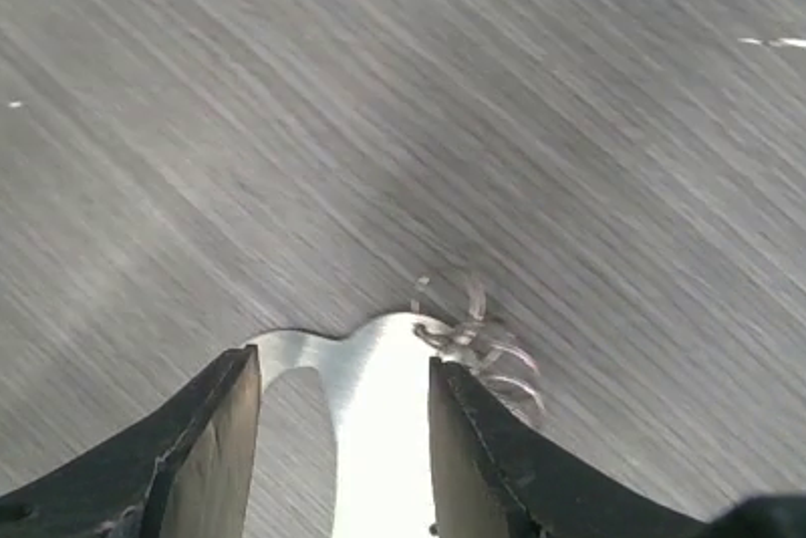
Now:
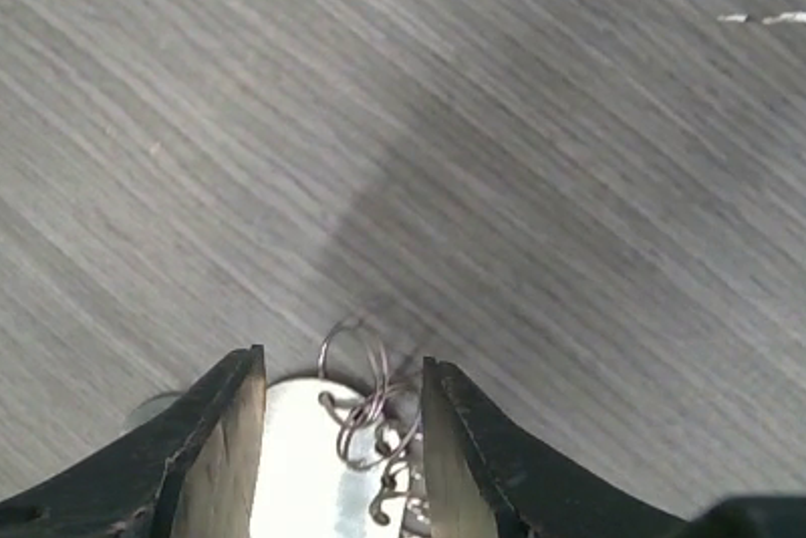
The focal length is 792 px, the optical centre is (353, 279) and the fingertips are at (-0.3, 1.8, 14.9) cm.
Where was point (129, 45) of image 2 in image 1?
[278, 36]
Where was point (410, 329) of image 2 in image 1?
[492, 271]
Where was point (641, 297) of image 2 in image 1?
[678, 246]
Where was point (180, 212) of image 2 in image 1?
[305, 173]
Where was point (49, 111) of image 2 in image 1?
[198, 86]
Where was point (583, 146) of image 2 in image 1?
[638, 129]
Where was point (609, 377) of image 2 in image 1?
[652, 312]
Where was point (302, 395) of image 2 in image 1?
[399, 327]
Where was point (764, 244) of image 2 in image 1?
[770, 207]
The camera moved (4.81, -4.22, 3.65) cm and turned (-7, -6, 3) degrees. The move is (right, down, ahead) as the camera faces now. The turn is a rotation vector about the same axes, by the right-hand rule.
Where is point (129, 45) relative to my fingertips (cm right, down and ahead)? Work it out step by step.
Match in image 1: (278, 36)
Lens distortion: small
Without the rotation = (278, 36) rotated by (7, 6, -3) degrees = (344, -71)
Parallax in x = 344 - 129 = 215 px
Pixels from centre = 344 - 353 = -9 px
Depth = (focal length × move right - pixels from centre × move ahead) / parallax = (792 × 4.81 - (-9) × 3.65) / 215 = (3809.52 - (-32.85)) / 215 = 3842.37 / 215 = 17.9 cm
Right of the camera = (x - centre x) × depth / focal length = (129 - 353) × 17.9 / 792 = -5.1 cm
Down from the camera = (y - centre y) × depth / focal length = (45 - 279) × 17.9 / 792 = -5.3 cm
Offset = (right, down, depth) - fingertips = (-5.1, -5.3, 17.9) - (-0.3, 1.8, 14.9) = (-4.8, -7.1, 3.0) cm
Between the fingers? no
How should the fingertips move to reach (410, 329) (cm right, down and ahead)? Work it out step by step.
Match in image 1: (492, 271)
Lens distortion: small
Without the rotation = (492, 271) rotated by (7, 6, -3) degrees = (578, 162)
Parallax in x = 578 - 410 = 168 px
Pixels from centre = 578 - 353 = 225 px
Depth = (focal length × move right - pixels from centre × move ahead) / parallax = (792 × 4.81 - 225 × 3.65) / 168 = (3809.52 - 821.25) / 168 = 2988.27 / 168 = 17.8 cm
Right of the camera = (x - centre x) × depth / focal length = (410 - 353) × 17.8 / 792 = 1.3 cm
Down from the camera = (y - centre y) × depth / focal length = (329 - 279) × 17.8 / 792 = 1.1 cm
Offset = (right, down, depth) - fingertips = (1.3, 1.1, 17.8) - (-0.3, 1.8, 14.9) = (1.6, -0.7, 2.9) cm
Between the fingers? no
